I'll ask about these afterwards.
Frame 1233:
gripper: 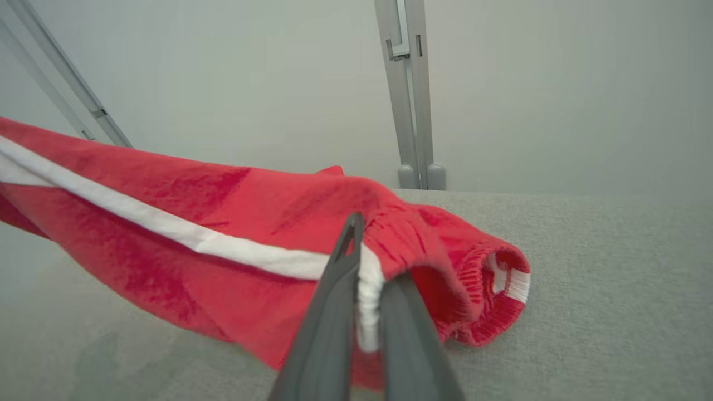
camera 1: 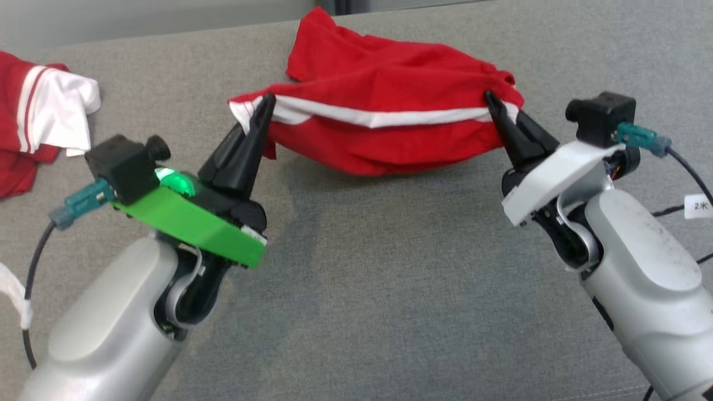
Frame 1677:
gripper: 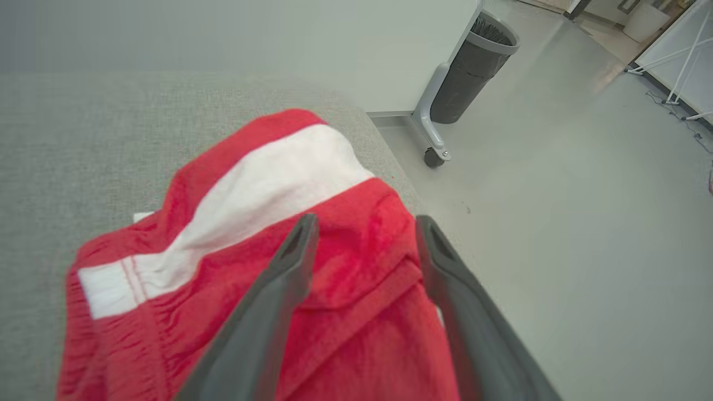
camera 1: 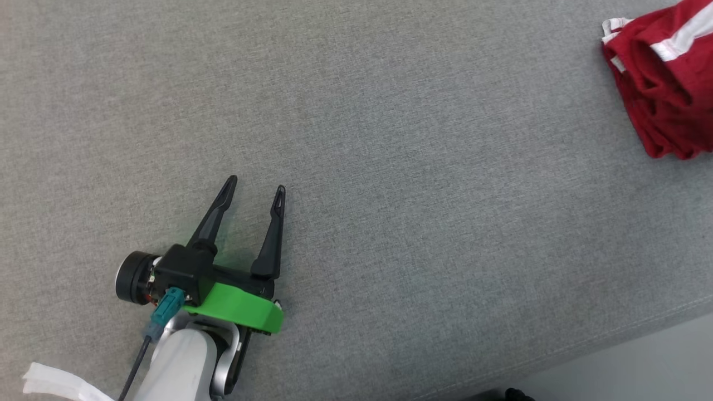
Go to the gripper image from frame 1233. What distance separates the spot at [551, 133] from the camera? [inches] roughly 19.6 inches
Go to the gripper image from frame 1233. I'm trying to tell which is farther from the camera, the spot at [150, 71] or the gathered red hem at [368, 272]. the spot at [150, 71]
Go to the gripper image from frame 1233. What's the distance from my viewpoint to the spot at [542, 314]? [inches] roughly 7.6 inches
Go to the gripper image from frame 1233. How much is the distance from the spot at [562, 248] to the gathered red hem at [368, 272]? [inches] roughly 9.5 inches
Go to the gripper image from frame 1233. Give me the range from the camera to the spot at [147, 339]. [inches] roughly 9.7 inches
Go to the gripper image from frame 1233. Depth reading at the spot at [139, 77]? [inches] roughly 29.6 inches
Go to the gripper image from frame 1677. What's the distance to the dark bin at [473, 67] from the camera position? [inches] roughly 32.7 inches
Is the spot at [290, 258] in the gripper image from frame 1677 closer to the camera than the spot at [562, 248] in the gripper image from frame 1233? yes
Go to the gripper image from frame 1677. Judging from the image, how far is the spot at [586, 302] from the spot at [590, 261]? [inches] roughly 6.3 inches
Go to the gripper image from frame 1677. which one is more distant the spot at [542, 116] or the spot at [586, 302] the spot at [542, 116]
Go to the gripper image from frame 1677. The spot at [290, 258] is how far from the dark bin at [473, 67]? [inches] roughly 36.9 inches
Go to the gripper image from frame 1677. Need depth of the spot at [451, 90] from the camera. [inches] roughly 36.4 inches
